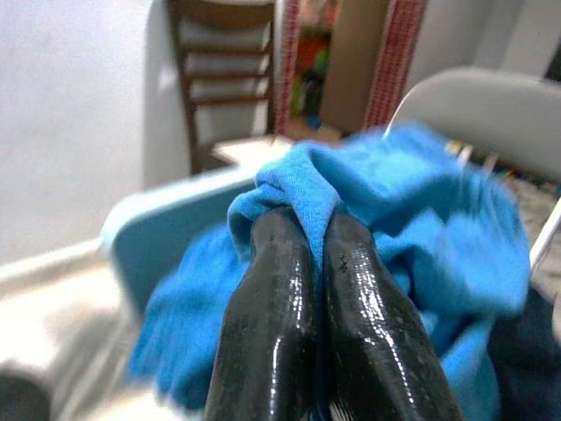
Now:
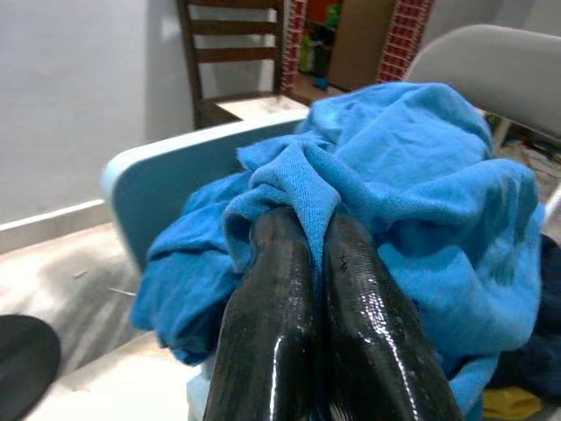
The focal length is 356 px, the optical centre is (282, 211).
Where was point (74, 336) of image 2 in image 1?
[65, 390]
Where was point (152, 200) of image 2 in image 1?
[152, 251]
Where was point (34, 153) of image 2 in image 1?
[32, 201]
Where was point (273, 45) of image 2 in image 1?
[265, 91]
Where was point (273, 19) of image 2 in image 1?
[265, 68]
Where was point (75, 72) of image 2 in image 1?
[75, 122]
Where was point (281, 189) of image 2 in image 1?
moved
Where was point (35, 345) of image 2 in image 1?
[24, 402]
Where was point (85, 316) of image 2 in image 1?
[78, 367]
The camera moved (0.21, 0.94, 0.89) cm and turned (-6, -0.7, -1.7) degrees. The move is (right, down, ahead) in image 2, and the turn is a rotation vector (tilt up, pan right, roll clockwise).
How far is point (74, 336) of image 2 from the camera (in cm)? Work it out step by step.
Same point in image 1: (65, 390)
Lens distortion: small
Without the rotation = (65, 390) rotated by (6, 0.7, 1.7) degrees = (76, 338)
Parallax in x = 76 - 74 = 2 px, too small to triangulate
Estimated depth: about 87.9 cm
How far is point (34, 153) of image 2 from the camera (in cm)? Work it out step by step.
Same point in image 1: (32, 201)
Lens distortion: small
Without the rotation = (32, 201) rotated by (6, 0.7, 1.7) degrees = (37, 156)
Parallax in x = 37 - 34 = 3 px, too small to triangulate
Estimated depth: about 96.4 cm
